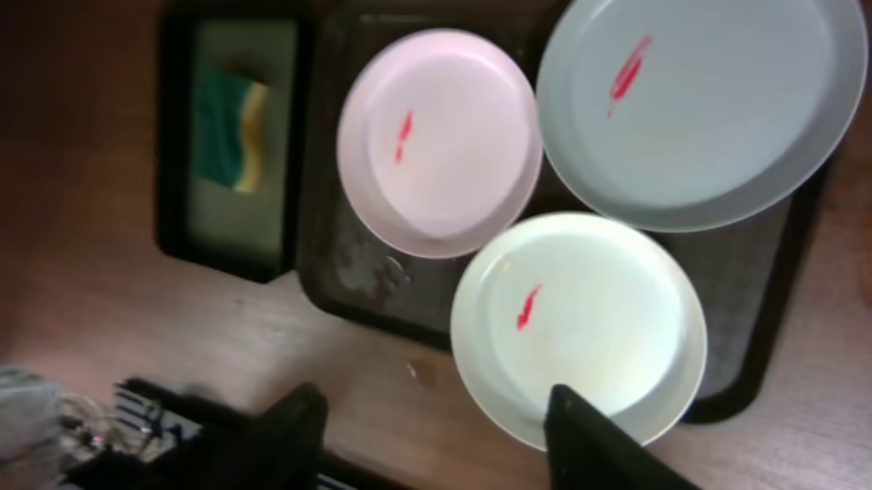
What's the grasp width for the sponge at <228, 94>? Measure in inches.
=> 2.8
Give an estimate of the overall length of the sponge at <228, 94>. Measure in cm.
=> 11.4
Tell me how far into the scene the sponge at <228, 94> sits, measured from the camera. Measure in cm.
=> 44.8
